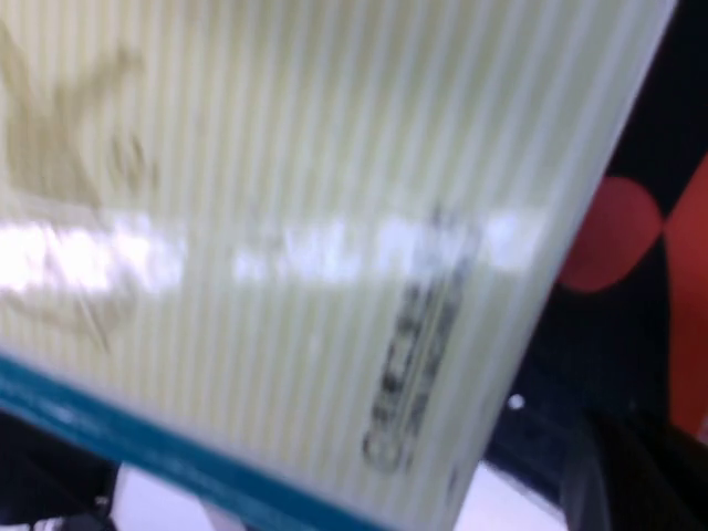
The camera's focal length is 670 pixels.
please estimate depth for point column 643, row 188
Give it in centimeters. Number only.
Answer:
14
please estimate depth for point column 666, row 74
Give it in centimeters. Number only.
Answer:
14
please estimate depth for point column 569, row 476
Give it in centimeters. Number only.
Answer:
12
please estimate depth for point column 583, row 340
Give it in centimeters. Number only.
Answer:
15
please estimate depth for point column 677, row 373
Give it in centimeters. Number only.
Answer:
13
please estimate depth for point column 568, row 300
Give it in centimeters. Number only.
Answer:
15
